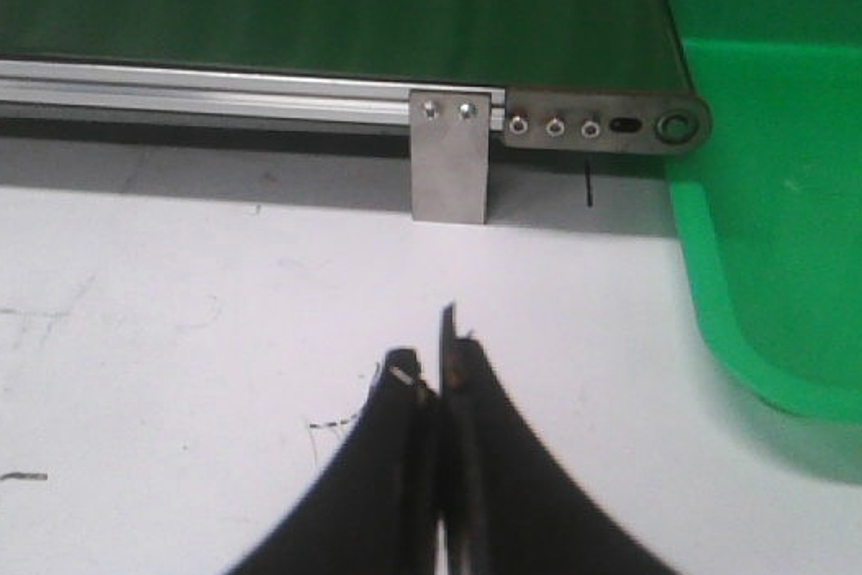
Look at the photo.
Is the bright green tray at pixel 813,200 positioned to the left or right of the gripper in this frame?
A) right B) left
A
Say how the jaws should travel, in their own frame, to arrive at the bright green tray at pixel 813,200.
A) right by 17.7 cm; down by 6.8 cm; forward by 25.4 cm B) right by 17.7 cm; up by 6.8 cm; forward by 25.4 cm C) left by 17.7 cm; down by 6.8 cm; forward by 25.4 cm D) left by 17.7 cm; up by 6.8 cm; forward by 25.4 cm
A
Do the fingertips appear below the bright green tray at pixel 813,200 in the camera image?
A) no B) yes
B
